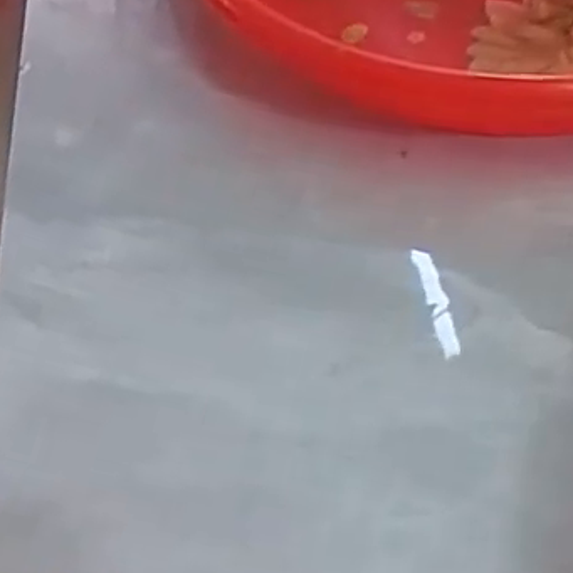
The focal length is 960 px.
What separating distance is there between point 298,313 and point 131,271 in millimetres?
41

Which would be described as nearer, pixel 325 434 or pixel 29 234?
pixel 325 434

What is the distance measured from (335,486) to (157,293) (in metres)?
0.064

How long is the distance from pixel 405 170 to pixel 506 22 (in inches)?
2.47

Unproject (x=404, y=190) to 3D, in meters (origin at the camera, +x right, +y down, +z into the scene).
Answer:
(0.028, -0.023, 0.230)

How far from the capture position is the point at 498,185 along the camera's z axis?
0.227 metres

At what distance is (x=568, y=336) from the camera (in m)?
0.193

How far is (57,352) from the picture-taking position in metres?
0.208

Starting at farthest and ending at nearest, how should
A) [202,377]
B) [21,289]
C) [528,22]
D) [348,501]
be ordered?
[528,22] → [21,289] → [202,377] → [348,501]

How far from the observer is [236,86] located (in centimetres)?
25.7

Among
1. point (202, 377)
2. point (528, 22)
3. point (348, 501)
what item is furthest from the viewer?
point (528, 22)

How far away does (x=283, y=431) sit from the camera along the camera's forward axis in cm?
18.8

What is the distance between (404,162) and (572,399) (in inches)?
3.09

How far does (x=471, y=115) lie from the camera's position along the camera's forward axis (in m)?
0.227

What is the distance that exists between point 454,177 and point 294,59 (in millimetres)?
49

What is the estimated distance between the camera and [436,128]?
0.771ft

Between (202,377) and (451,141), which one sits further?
(451,141)

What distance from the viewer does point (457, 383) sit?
0.188 m

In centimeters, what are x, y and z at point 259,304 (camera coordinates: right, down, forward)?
(-0.6, 0.4, 21.1)

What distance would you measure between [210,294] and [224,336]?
0.012 metres

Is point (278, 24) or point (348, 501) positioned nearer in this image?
point (348, 501)

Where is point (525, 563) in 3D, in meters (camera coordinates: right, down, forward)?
(0.041, 0.048, 0.165)

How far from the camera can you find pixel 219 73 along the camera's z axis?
0.257 metres
